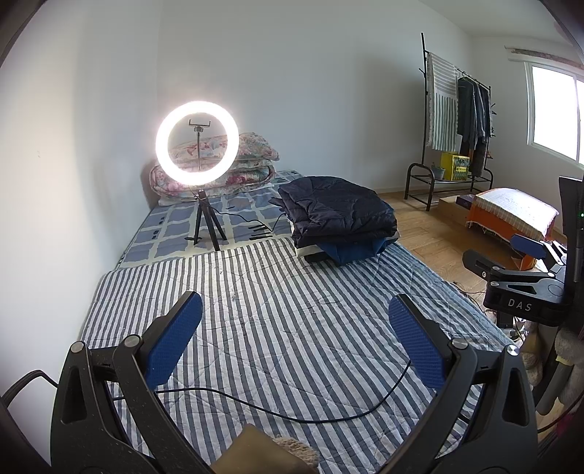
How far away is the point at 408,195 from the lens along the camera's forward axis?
2031 millimetres

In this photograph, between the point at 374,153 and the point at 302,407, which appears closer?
the point at 302,407

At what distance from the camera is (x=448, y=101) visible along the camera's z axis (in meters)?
1.375

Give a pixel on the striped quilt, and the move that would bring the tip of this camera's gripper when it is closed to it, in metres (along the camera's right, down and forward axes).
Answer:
(256,310), offset (-0.078, 0.142, 0.344)

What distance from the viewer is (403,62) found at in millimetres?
1422

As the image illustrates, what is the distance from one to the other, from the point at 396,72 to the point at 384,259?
1.850 m

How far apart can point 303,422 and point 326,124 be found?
1752mm

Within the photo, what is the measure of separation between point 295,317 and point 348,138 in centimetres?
161.9

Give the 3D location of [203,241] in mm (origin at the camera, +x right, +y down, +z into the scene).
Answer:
(-308, 37, 748)

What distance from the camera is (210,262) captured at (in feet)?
2.088

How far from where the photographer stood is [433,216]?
159.7 centimetres

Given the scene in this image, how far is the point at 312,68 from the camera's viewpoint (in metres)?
1.318

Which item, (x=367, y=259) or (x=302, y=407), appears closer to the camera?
(x=302, y=407)

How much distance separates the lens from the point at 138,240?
0.761 meters

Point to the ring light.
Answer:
(197, 140)

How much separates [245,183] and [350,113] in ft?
3.449

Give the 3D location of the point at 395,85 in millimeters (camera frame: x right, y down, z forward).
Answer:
(932, -1303, 1527)

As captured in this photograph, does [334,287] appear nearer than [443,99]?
Yes

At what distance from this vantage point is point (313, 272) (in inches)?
23.20
